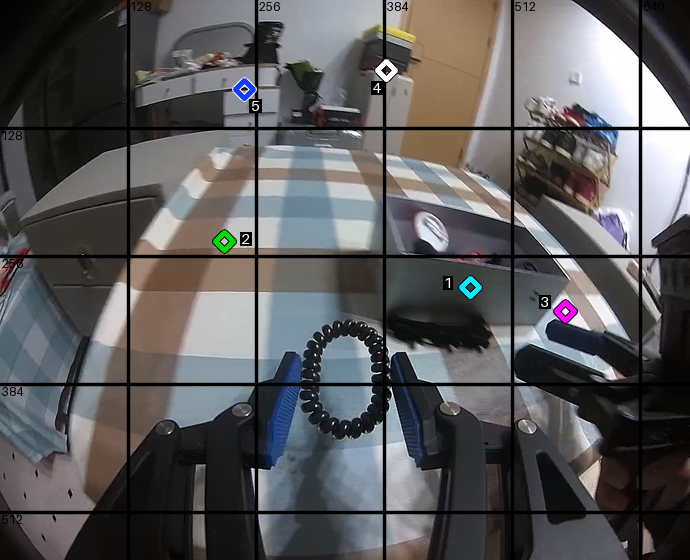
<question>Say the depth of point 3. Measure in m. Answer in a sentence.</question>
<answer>It's 0.256 metres away.</answer>
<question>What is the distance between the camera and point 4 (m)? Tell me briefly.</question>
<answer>Close to 1.256 metres.</answer>
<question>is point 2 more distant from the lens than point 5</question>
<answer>no</answer>
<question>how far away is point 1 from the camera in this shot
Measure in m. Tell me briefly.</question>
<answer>0.184 metres from the camera.</answer>
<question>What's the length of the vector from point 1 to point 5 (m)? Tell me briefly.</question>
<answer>Roughly 1.697 metres in a straight line.</answer>
